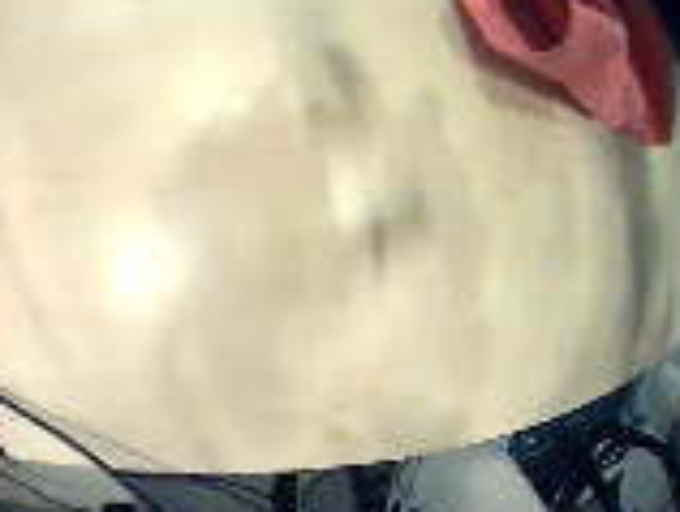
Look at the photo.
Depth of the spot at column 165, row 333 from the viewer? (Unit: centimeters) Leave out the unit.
16.8

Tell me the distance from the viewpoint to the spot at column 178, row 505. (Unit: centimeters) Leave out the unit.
37.6

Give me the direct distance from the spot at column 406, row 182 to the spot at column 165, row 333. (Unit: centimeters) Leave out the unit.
16.4

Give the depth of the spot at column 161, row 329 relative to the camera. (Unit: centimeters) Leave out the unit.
16.6

